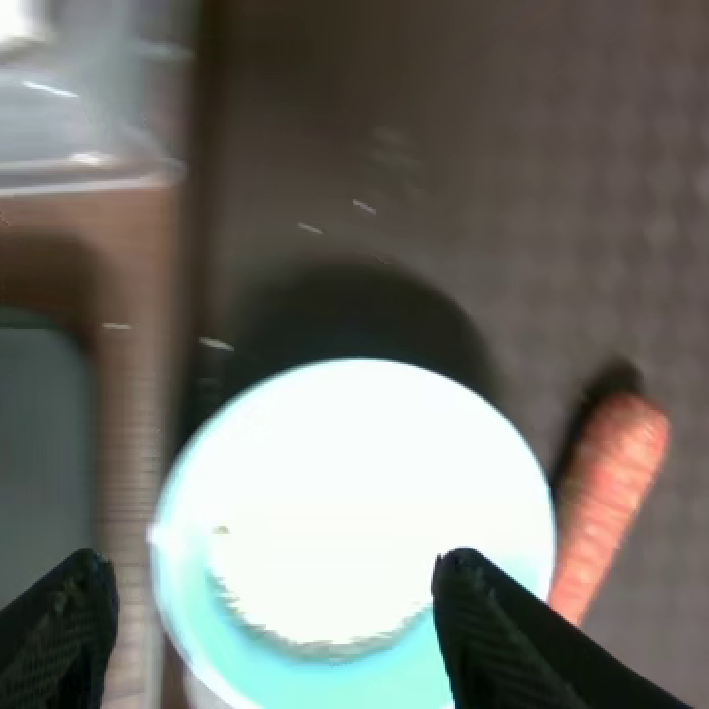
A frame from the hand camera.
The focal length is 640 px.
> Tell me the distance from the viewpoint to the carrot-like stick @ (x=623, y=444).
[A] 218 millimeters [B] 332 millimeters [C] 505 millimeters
[A]
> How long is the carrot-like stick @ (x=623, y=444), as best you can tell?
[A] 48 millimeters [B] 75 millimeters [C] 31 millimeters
[B]
